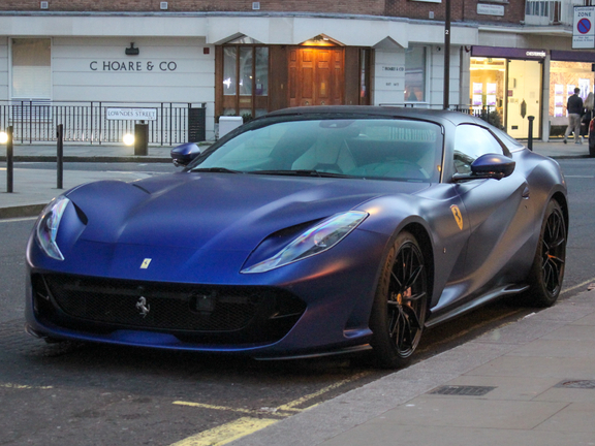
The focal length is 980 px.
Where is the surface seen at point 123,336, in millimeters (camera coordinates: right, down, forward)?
(-806, 524, 4532)

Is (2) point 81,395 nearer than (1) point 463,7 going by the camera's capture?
Yes

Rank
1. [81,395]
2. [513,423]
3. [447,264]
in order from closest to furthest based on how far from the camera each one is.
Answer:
[513,423] < [81,395] < [447,264]

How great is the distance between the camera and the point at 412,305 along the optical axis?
16.4 ft

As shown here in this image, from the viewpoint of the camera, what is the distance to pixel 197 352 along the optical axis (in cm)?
444

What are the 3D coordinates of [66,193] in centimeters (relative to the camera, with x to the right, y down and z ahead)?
(-122, -16, 517)

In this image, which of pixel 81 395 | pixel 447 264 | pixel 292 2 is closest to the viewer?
pixel 81 395

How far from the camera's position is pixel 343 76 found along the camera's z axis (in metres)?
31.2

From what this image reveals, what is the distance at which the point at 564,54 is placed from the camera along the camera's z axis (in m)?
38.0

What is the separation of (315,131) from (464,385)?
2150 mm

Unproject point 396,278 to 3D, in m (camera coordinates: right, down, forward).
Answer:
(0.48, 0.27, 4.81)

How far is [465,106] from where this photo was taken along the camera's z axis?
34.2 meters

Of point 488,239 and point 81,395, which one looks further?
point 488,239

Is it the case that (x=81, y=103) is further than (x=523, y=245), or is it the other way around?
(x=81, y=103)

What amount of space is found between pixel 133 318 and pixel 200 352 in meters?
0.36

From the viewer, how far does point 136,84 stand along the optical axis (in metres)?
31.3

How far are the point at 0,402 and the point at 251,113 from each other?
89.4 ft

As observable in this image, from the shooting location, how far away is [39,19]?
101 feet

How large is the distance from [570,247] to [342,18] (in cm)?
2152

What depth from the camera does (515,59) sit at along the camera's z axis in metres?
36.6

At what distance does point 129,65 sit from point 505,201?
2647 centimetres

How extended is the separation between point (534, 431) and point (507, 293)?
276 centimetres

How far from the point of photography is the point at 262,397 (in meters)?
4.34
